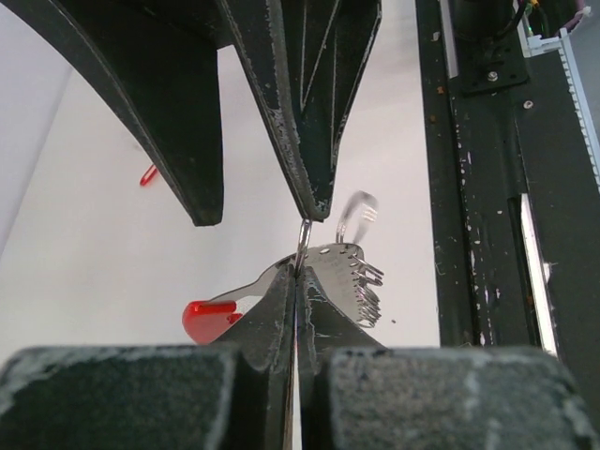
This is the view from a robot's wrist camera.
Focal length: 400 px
Distance from the surface at <507, 41> to the surface at <19, 72>?
[A] 0.823m
[B] 0.397m
[C] 0.192m
A
Distance from the surface at <516, 272> to the surface at <560, 50>?
[A] 0.136m
[B] 0.267m
[C] 0.069m
[D] 0.035m
B
Distance from the surface at <599, 112> to the surface at <24, 135>?
[A] 0.891m
[B] 1.400m
[C] 0.566m
A
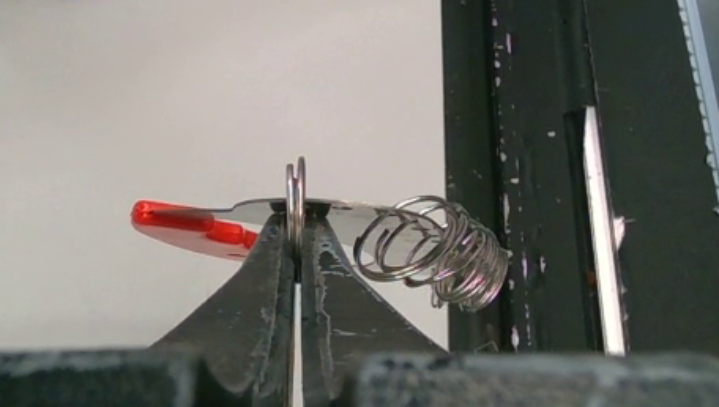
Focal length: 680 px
Distance from the surface at <637, 232> to the surface at <155, 131>?
[A] 0.534m
[B] 0.326m
B
Distance from the surface at <38, 344> to the surface at <519, 126>?
[A] 0.346m
[B] 0.213m
[C] 0.908m
[D] 0.560m
A
Distance from the surface at <271, 191> to the surface at <413, 371>?
[A] 0.423m
[B] 0.706m
A
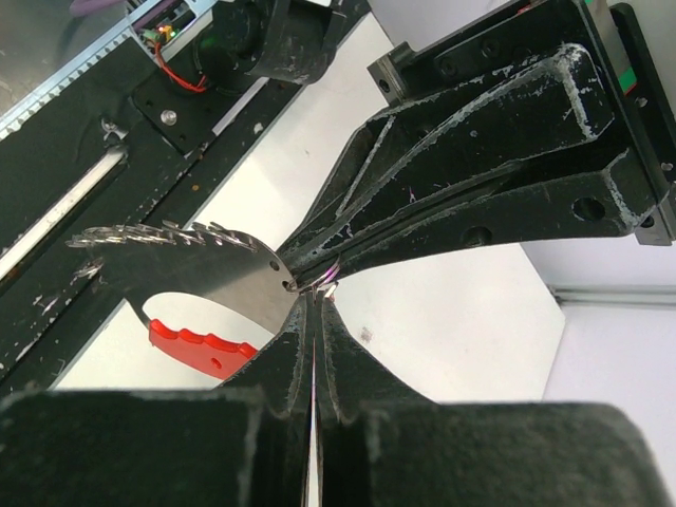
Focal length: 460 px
Distance from the surface at <20, 125> to the surface at <66, 176>?
[A] 0.049m
[B] 0.126m
[C] 0.203m
[D] 0.079m
A
Distance from the surface at <469, 367> to the surface at <549, 38>?
[A] 0.659m
[B] 2.480m
[C] 1.594m
[D] 1.025m
A
Distance from the surface at <318, 311> to the surface at <509, 308>?
[A] 1.216m
[B] 0.449m
[C] 0.739m
C
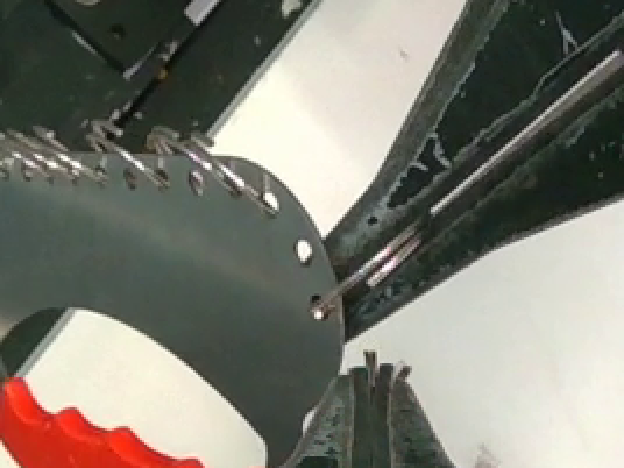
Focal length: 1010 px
Distance from the surface at <108, 406> to the surface at <380, 399>?
[A] 0.306m
[B] 0.170m
A
Distance from the surface at <518, 38> to the surface at <562, 10>? Use m.
0.007m
Distance from the surface at <341, 98> to the surface at <348, 243>?
[A] 0.760m
[B] 0.350m
B
